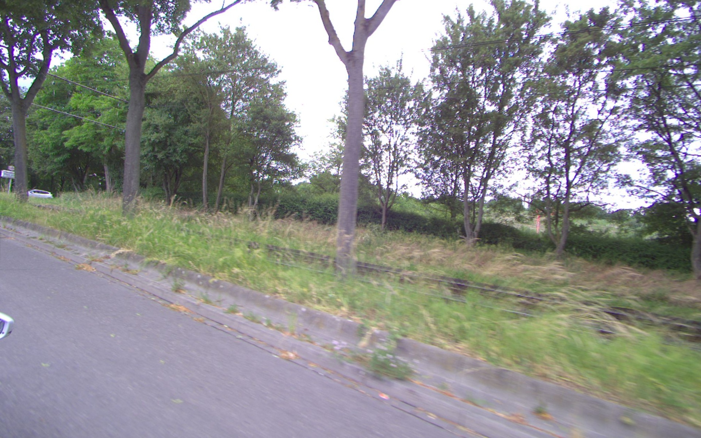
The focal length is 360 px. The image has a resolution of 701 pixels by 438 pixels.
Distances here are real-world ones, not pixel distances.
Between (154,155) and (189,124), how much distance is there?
340 centimetres

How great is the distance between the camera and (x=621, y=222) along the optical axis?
18399mm

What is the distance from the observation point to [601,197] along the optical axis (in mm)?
19595

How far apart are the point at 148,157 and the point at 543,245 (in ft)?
87.3

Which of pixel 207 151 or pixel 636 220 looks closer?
pixel 636 220

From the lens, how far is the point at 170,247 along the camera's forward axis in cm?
731

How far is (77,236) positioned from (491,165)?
16.9 meters

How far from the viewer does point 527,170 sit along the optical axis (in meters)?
18.2

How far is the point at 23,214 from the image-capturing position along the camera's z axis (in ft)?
39.7

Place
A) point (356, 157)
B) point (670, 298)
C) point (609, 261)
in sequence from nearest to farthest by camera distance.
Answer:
point (356, 157)
point (670, 298)
point (609, 261)

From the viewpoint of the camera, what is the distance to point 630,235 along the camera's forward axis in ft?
60.4

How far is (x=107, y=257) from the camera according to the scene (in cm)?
805

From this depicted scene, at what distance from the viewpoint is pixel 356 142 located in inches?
262

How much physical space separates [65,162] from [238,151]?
1108 inches

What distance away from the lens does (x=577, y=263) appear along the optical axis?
16.0 m

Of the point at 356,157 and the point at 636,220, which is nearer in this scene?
the point at 356,157

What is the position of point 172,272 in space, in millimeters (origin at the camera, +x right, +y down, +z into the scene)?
(-3328, 775, 6681)

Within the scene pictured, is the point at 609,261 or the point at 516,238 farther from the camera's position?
the point at 516,238

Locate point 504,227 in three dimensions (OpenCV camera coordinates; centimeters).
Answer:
(841, -5, 1986)

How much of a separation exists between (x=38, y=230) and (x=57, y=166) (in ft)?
117

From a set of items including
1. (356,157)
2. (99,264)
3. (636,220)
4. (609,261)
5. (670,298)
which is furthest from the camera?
(636,220)

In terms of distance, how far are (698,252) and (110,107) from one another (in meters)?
37.5

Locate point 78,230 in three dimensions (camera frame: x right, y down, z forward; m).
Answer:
(-7.34, 0.06, 9.66)
